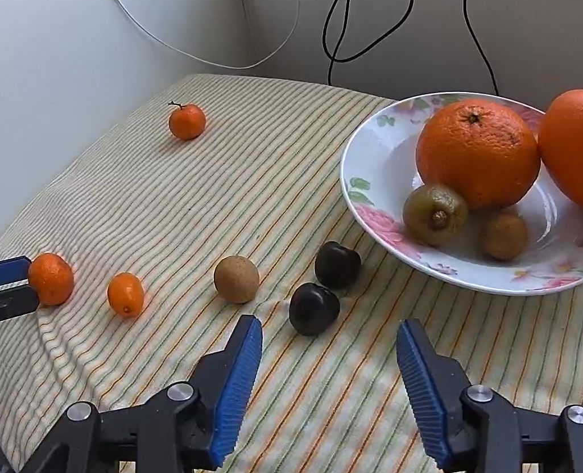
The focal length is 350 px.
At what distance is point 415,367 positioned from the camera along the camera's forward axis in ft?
0.290

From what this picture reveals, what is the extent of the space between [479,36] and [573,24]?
11.9cm

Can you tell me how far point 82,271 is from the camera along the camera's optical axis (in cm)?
24.3

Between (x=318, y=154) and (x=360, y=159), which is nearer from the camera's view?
(x=360, y=159)

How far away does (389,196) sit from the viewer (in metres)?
0.202

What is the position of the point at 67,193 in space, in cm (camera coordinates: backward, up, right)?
(-32.8, 4.7, -24.9)

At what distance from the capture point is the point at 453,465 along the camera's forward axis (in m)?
0.059

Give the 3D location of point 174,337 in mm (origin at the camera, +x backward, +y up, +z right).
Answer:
(-187, -57, -67)

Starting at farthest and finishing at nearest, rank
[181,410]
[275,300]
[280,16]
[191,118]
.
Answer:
[280,16] → [191,118] → [275,300] → [181,410]

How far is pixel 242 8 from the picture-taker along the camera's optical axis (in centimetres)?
50.3

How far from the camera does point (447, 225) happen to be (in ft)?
0.506

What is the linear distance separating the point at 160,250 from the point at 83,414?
183 millimetres

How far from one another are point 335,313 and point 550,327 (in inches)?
4.52

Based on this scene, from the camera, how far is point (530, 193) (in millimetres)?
188

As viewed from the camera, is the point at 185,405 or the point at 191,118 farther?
the point at 191,118

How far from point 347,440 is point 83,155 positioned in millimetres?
436

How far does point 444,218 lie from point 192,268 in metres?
0.155

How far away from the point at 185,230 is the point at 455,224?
181 mm

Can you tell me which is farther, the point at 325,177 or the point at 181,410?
the point at 325,177

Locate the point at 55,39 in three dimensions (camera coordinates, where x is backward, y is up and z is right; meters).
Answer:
(-0.304, 0.238, -0.296)

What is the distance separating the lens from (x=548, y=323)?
0.141m

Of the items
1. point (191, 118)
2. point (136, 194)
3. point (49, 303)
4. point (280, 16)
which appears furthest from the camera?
point (280, 16)

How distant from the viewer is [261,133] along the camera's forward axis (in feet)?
0.998
